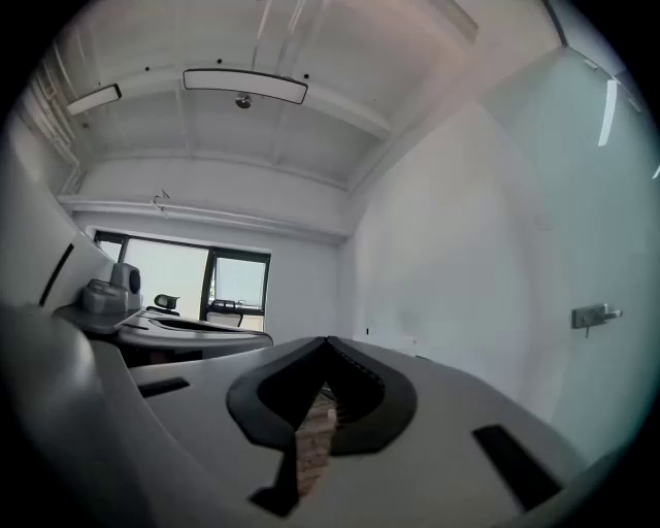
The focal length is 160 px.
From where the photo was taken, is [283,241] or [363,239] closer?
[363,239]

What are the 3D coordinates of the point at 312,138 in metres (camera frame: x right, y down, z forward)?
(-0.263, -1.849, 1.971)

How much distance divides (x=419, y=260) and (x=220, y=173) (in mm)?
2922

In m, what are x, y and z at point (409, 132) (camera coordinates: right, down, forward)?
(0.916, -1.498, 1.376)

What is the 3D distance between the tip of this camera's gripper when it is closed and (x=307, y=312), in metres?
2.208

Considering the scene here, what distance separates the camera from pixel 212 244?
1.961 metres

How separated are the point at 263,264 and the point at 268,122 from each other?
2.161m

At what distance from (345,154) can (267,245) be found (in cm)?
190.9

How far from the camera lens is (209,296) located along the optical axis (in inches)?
77.03

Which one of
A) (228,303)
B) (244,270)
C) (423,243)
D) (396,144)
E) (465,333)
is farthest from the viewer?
(244,270)

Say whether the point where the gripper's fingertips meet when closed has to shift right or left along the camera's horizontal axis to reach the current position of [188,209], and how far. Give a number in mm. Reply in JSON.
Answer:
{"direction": "left", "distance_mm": 1707}

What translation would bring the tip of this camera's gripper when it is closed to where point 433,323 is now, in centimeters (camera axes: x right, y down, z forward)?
(72.5, 37.4, 82.5)

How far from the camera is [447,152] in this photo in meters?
0.881

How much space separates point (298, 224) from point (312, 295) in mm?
1045

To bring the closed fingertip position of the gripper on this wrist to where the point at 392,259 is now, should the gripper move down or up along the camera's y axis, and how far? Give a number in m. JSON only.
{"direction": "up", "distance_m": 0.079}

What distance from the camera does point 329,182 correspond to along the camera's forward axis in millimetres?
2656

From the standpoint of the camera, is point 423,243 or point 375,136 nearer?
point 423,243

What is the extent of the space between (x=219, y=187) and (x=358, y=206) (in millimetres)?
2109

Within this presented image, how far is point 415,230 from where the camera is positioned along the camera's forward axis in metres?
1.188

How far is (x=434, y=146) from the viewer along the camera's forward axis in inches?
38.55

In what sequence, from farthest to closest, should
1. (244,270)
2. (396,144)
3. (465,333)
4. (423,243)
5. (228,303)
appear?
(244,270) → (228,303) → (396,144) → (423,243) → (465,333)

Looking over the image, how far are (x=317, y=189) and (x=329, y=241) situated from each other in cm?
99.5

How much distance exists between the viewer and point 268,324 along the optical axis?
76.81 inches

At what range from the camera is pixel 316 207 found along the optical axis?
2475 millimetres

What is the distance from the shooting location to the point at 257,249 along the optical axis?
214.3 centimetres

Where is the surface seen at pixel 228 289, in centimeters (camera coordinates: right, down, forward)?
(-163.2, 43.5, 221.6)

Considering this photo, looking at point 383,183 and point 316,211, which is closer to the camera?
point 383,183
